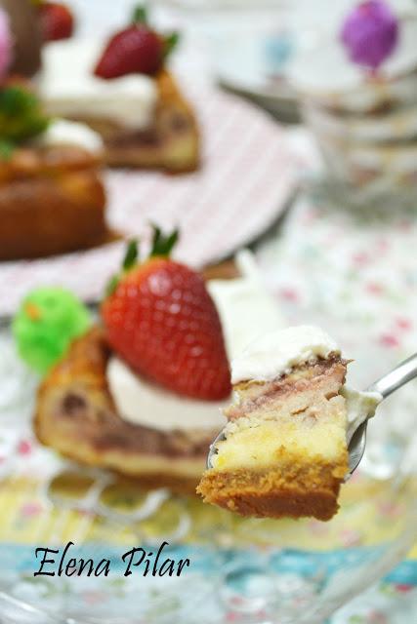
Please tell me how long the strawberry at (168, 324) is.
[A] 4.7 cm
[B] 10.0 cm
A
Of the cheesecake slice at (283, 429) and the strawberry stem at (133, 254), which has the smaller depth?
[A] the strawberry stem
[B] the cheesecake slice
B
Check whether the strawberry at (168, 324) measures more than 1.6 cm from side to side.
[A] No
[B] Yes
B
Along its longest axis, how long is the cheesecake slice at (283, 429)?
[A] 2.6 cm
[B] 3.9 cm
B
